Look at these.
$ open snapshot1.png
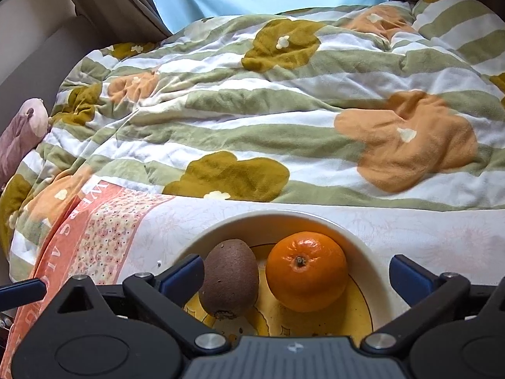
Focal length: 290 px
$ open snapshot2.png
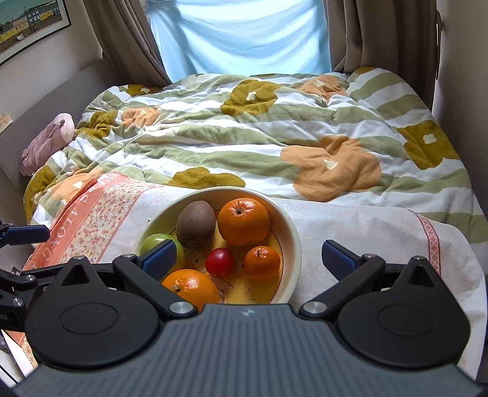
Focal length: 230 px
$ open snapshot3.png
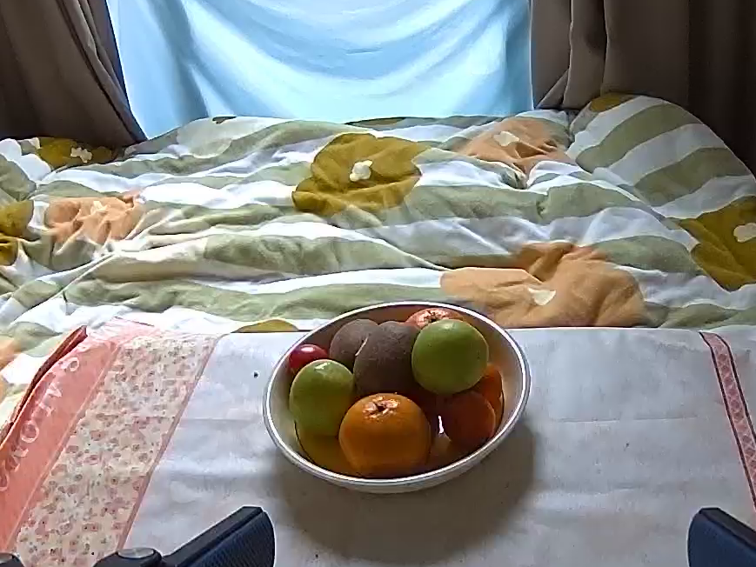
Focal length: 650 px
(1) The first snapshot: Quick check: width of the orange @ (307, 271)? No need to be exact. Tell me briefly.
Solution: Just about 6 centimeters.
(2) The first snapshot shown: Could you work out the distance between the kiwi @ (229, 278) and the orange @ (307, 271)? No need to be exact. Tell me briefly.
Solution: Around 6 centimeters, point to point.
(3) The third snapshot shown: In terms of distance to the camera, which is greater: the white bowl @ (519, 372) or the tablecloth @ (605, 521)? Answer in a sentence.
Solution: I'd go with the white bowl.
